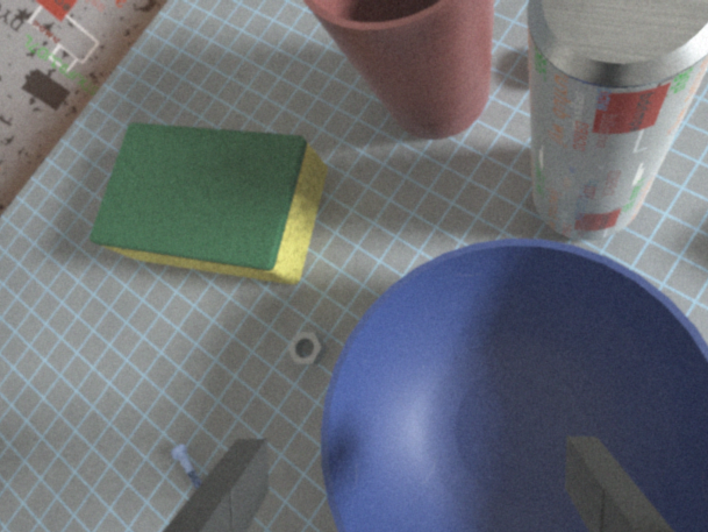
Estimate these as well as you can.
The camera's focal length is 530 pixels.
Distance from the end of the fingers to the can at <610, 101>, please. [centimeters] 11.8 centimeters.
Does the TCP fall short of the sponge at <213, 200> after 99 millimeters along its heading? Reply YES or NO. YES
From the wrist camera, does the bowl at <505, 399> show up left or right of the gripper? From what I can see, right.
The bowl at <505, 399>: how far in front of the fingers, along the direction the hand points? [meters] Approximately 0.086 meters.
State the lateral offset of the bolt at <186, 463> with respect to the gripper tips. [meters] Just about 0.119 meters to the left.
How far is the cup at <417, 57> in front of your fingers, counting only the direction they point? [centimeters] 7.0 centimeters ahead.
